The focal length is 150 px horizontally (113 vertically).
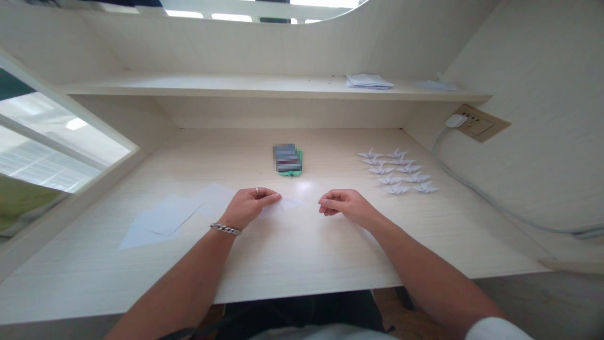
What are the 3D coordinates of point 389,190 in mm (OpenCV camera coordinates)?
(222, 73, 405)

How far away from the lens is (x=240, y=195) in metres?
0.271

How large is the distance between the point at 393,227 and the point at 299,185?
0.243 meters

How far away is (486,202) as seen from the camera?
0.395 metres

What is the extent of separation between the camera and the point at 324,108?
1.991 feet

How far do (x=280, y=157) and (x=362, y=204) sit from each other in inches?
11.48

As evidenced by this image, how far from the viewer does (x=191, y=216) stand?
330 millimetres

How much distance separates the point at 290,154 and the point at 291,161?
4.1 centimetres

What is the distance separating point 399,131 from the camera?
67.8cm

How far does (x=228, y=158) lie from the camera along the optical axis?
19.71 inches

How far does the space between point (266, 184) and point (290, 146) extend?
0.196 metres

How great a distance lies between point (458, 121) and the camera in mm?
448

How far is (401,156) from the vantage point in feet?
1.692

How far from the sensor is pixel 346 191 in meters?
0.292

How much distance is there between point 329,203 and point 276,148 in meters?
0.317

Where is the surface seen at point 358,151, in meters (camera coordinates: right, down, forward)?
(0.183, -0.092, 0.539)

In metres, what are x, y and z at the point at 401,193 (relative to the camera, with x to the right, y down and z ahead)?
(0.251, 0.081, 0.398)
